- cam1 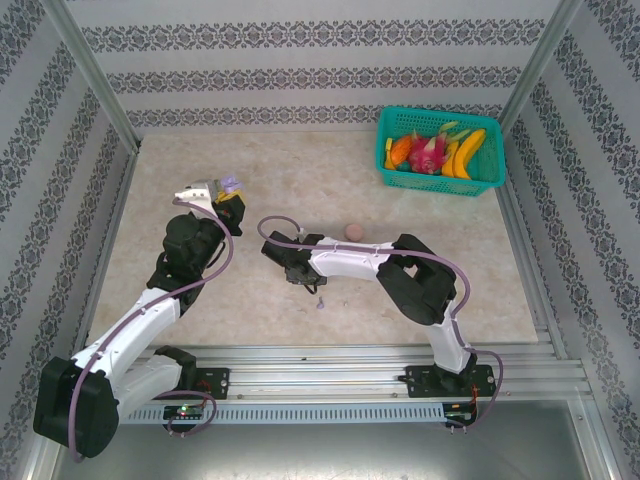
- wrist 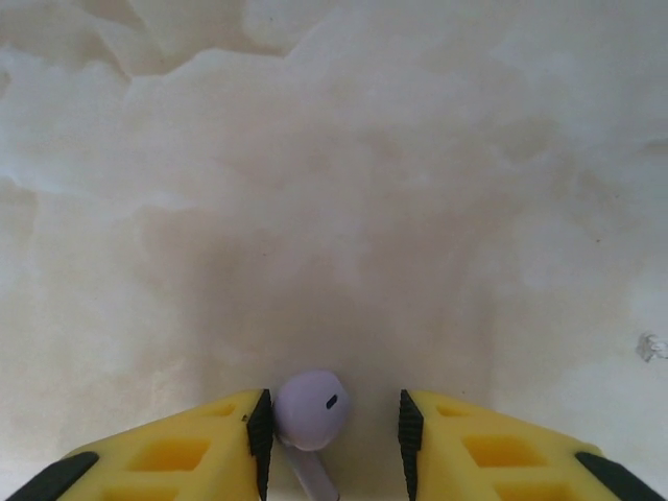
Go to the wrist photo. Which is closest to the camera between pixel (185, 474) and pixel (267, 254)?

pixel (185, 474)

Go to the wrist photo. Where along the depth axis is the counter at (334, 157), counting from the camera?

0.089 metres

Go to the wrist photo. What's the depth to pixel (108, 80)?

0.089 metres

